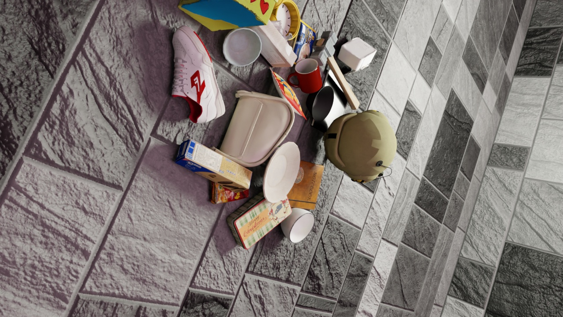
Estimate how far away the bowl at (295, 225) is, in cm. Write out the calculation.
Edge pixels: (307, 210), (287, 237)
Physical size ≈ 11.4 cm
Apparent size = √((307 − 287)² + (237 − 210)²) = 34 px
Focal length ≈ 400 px
Distance = focal length × physical size / apparent size = 400 × 11.4 / 34 = 134.1 cm
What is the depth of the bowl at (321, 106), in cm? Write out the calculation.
Edge pixels: (321, 88), (321, 121)
Physical size ≈ 10.9 cm
Apparent size = 121 − 88 = 33 px
Distance = focal length × physical size / apparent size = 400 × 10.9 / 33 = 132.1 cm
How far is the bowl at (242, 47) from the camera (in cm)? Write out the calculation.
Edge pixels: (222, 47), (261, 47)
Physical size ≈ 10.5 cm
Apparent size = 261 − 222 = 39 px
Distance = focal length × physical size / apparent size = 400 × 10.5 / 39 = 107.7 cm
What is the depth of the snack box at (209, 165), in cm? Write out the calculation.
Edge pixels: (178, 148), (249, 184)
Physical size ≈ 21.0 cm
Apparent size = √((249 − 178)² + (184 − 148)²) = 80 px
Distance = focal length × physical size / apparent size = 400 × 21.0 / 80 = 105.0 cm
